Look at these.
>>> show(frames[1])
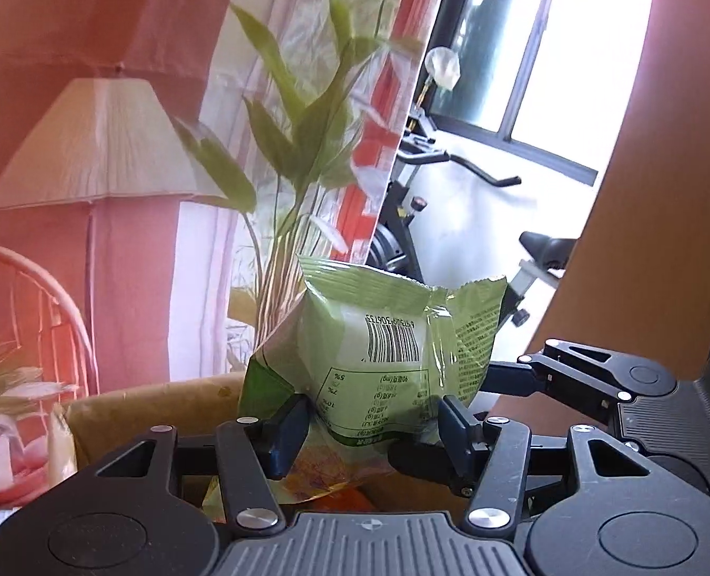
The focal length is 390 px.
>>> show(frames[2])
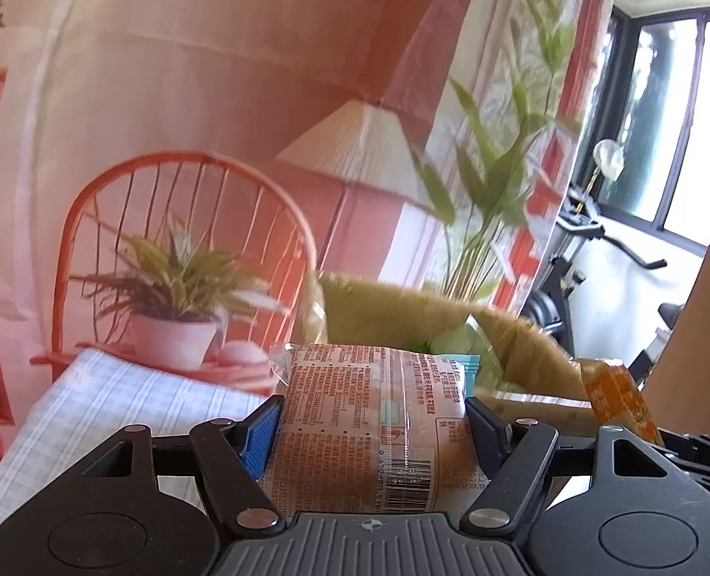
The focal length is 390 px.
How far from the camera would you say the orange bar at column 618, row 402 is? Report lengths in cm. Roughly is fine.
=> 20cm
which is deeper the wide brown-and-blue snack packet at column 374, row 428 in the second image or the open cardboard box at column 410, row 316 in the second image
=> The open cardboard box
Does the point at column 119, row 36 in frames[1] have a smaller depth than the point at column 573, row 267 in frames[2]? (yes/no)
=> Yes
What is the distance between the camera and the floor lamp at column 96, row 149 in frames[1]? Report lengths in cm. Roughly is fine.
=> 30cm
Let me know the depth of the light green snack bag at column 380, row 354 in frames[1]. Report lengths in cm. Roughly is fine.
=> 12cm
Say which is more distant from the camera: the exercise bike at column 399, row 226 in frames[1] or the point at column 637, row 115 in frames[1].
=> The exercise bike at column 399, row 226 in frames[1]
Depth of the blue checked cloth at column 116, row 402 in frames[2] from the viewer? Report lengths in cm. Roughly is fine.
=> 42cm
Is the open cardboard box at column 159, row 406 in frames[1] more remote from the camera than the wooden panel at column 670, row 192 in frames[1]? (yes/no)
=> No
